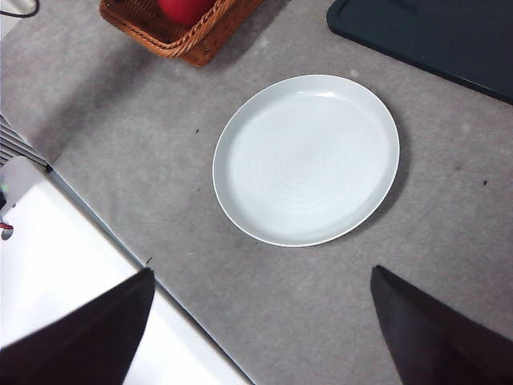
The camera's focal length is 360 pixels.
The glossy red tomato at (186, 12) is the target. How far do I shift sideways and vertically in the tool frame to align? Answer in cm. Move the gripper 9.4 cm left and 11.5 cm up.
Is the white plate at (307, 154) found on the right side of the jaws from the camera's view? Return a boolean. True
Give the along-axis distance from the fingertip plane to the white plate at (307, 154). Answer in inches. Something like 9.9 in.
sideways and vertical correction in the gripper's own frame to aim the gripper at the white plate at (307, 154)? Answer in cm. To line the gripper up with the white plate at (307, 154) in its own frame, it should move 4.5 cm right and 2.6 cm down.
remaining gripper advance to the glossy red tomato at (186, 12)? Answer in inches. Approximately 15.3 in.
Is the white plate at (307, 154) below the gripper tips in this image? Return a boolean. False.
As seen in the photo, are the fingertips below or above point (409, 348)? In the photo, the fingertips are above point (409, 348).
